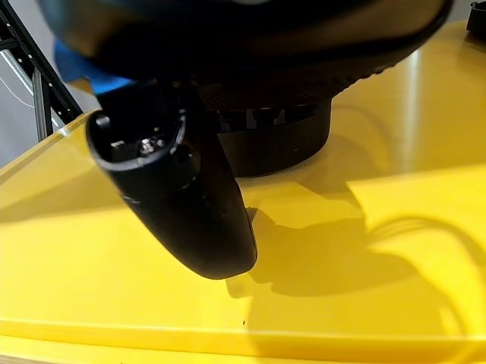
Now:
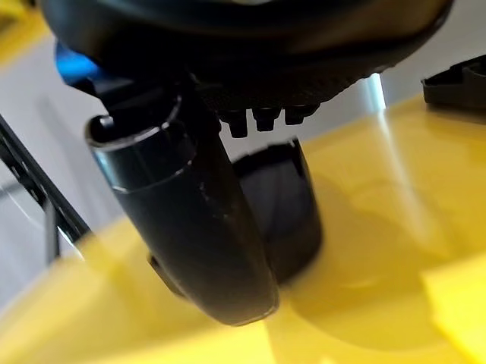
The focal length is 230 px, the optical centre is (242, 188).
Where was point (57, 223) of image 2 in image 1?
[48, 101]
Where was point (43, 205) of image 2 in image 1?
[31, 77]
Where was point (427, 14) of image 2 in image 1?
on the gripper
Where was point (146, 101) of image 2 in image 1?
on the gripper
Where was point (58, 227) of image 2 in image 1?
[50, 107]
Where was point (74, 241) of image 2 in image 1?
[67, 123]
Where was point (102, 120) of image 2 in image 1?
on the gripper
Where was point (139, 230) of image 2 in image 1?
on the gripper
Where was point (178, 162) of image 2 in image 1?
on the gripper
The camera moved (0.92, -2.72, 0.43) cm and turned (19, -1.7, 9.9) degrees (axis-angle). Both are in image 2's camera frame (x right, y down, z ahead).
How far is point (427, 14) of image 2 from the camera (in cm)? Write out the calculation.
Same point in image 1: it moves with the camera, so can't triangulate
Depth ≈ 5.0 cm
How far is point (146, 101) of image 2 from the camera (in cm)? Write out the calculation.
Same point in image 1: it moves with the camera, so can't triangulate
Depth ≈ 5.3 cm
